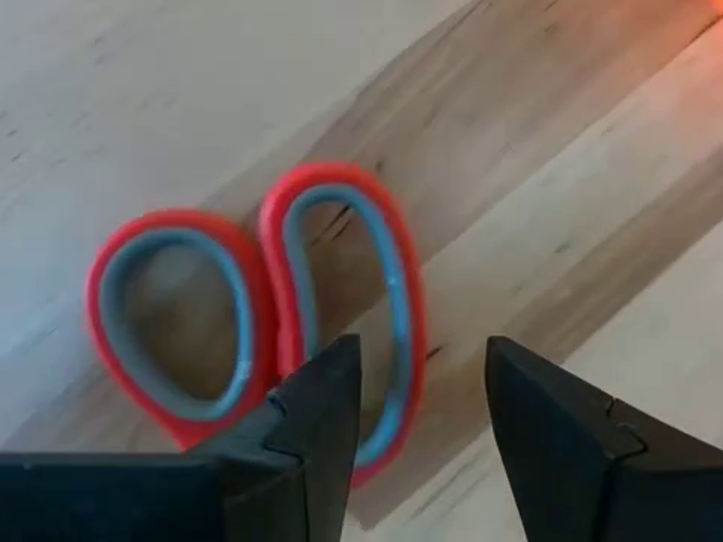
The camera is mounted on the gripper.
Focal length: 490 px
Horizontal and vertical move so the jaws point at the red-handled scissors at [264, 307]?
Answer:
left 3.9 centimeters and up 0.9 centimeters
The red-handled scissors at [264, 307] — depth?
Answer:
11.4 centimeters
